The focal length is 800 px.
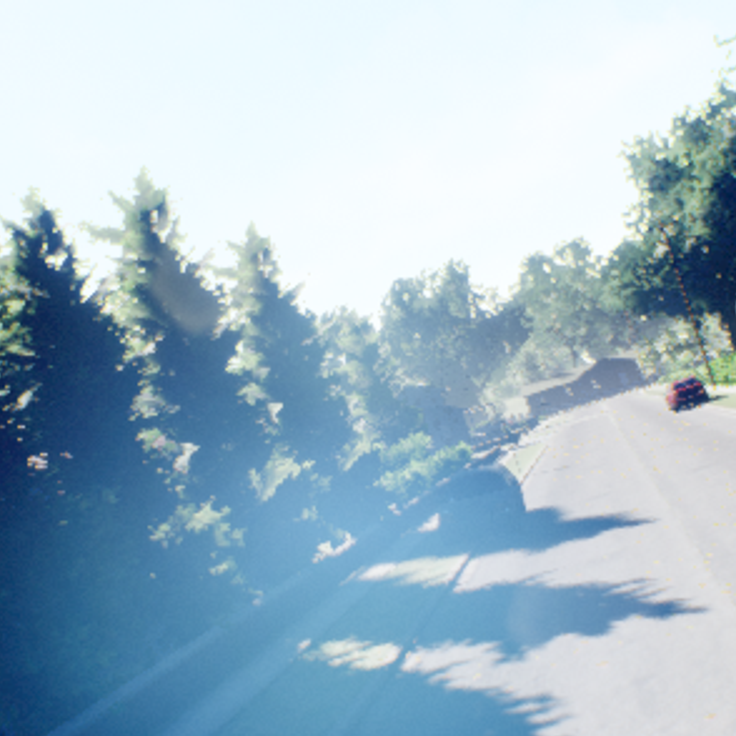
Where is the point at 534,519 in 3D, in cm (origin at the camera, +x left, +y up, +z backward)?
(-434, -402, -2071)

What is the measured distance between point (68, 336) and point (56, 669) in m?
6.62

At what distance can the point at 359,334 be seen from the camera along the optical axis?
71484mm

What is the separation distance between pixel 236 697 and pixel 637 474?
50.6 ft

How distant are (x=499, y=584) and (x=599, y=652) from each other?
531cm

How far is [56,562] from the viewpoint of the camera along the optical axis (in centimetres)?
1038

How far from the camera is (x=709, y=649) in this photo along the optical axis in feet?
25.9

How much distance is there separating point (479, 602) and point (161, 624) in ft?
19.5

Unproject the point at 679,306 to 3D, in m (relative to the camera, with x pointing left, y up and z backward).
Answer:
(-28.72, 5.38, -74.43)

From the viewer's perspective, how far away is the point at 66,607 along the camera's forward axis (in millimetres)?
10658

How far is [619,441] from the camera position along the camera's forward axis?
36.6 m

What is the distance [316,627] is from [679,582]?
22.8 feet

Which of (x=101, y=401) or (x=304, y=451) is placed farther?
(x=304, y=451)

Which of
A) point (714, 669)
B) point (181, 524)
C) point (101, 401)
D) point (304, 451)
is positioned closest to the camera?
point (714, 669)

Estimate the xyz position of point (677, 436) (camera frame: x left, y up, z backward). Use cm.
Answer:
(-1188, -275, -3068)

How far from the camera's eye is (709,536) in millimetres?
12740

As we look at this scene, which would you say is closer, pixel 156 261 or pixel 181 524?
pixel 181 524

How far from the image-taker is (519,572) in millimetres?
14646

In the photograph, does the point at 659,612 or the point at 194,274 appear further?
the point at 194,274

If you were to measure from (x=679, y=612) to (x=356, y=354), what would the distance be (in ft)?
201

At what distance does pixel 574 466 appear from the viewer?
3150cm

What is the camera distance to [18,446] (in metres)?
10.9

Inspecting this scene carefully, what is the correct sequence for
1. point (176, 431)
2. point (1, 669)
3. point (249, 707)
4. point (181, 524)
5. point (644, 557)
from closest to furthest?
point (1, 669), point (249, 707), point (644, 557), point (181, 524), point (176, 431)
